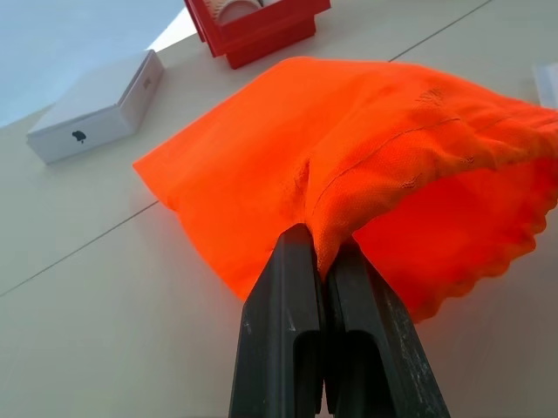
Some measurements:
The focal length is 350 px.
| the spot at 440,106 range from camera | 3.4 inches |
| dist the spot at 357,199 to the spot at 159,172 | 6.5 inches |
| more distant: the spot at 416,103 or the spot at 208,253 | the spot at 208,253 |
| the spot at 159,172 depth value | 8.2 inches |
